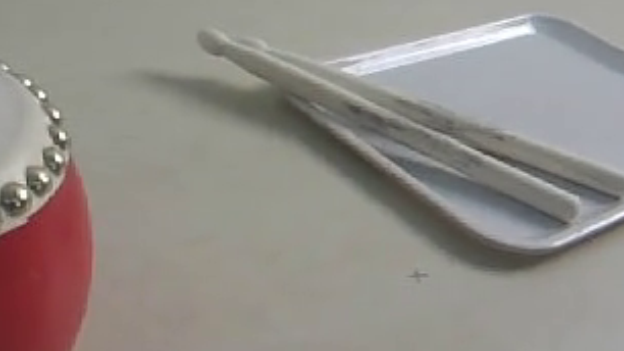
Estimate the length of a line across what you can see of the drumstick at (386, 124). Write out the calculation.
Actual size ≈ 22.7 cm
Edge pixels: (199, 37), (578, 213)
Size in the image = √((578 - 199)² + (213 - 37)²) = 418 px
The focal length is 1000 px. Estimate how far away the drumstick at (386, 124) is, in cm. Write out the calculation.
Depth = focal length × actual size / size in the image = 1000 × 22.7 / 418 = 54.3 cm
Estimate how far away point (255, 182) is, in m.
0.488
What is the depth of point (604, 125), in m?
0.599
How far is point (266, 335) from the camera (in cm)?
39.9
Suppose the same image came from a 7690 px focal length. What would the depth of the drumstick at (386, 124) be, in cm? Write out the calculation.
Depth = focal length × actual size / size in the image = 7690 × 22.7 / 418 = 417.6 cm
